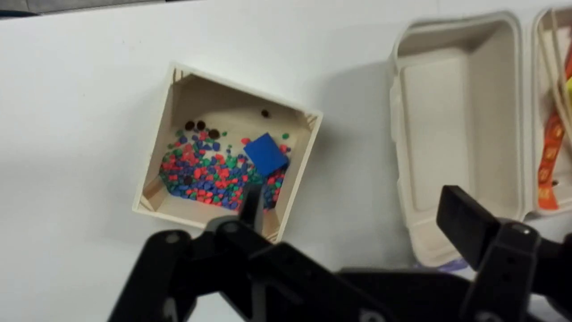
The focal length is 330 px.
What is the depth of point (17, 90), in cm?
30.5
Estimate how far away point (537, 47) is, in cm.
33.1
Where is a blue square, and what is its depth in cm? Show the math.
Position in the image: (269, 160)
Endpoints: (256, 139), (275, 170)
Size in pixels = sqrt((275 - 256)^2 + (170 - 139)^2) = 36 px
Physical size ≈ 3.7 cm
Distance from the camera = focal length * physical size / size in pixels = 330 * 3.7 / 36 = 33.9 cm
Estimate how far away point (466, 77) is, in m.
0.36
